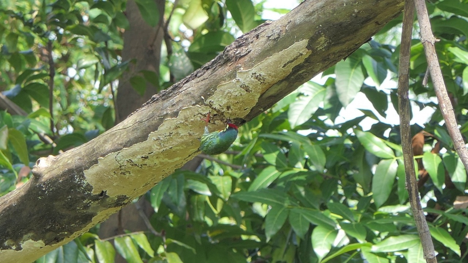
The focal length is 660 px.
Is the green leaf at (x=262, y=196) further away from the camera than the twig at (x=51, y=83)? Answer: no
Depth to point (x=130, y=160), please. Roughly is fine. Answer: That's 1.7 meters.
Looking at this photo, what's the depth of point (x=263, y=59)? Roughly is fine. Answer: I'd estimate 1.5 meters.
How far does point (x=327, y=14) sit from the twig at (x=51, y=83)? Roughly is fine. Answer: Approximately 1.5 meters.
How far is point (x=327, y=14) from me, looking through this camera? Roughly is fine. Answer: Depth: 1.5 meters.
